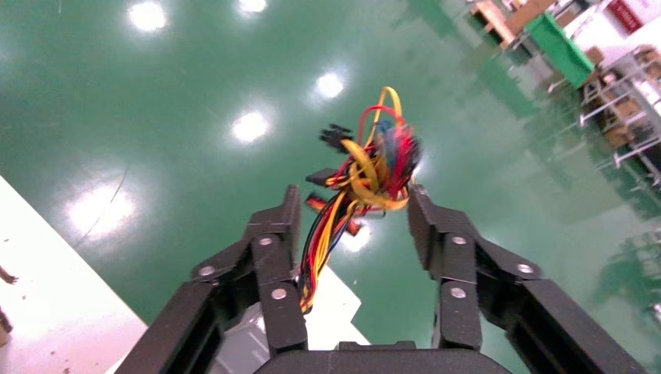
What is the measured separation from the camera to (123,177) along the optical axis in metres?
1.206

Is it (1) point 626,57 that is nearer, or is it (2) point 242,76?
(2) point 242,76

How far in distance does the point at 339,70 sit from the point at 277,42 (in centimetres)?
45.0

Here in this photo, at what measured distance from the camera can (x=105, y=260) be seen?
1066 mm

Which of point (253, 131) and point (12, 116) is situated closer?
point (12, 116)

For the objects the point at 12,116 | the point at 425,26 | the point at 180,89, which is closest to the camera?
the point at 12,116

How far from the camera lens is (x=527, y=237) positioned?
266.9 centimetres

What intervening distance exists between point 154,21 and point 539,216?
3132 millimetres

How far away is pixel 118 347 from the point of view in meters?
0.444

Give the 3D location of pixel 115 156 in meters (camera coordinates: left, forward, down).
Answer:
(0.786, 1.222, -0.125)

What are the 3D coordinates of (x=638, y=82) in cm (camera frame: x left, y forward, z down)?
(-387.7, 427.0, -136.6)

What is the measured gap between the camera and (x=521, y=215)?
278.0 cm

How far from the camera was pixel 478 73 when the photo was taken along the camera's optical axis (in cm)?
364.5

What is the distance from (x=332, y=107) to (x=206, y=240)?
1127 mm

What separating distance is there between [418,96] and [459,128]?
46.5 centimetres

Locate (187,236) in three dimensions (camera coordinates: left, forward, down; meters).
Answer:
(0.532, 1.241, 0.168)

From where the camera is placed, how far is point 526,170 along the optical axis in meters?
3.215

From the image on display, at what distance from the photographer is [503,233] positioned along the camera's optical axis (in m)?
2.496

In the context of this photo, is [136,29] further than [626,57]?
No

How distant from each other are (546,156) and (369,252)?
293.1 centimetres

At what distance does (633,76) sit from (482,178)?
11.001 ft

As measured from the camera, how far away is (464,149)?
107.30 inches

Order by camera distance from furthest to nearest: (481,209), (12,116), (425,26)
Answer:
(425,26) → (481,209) → (12,116)
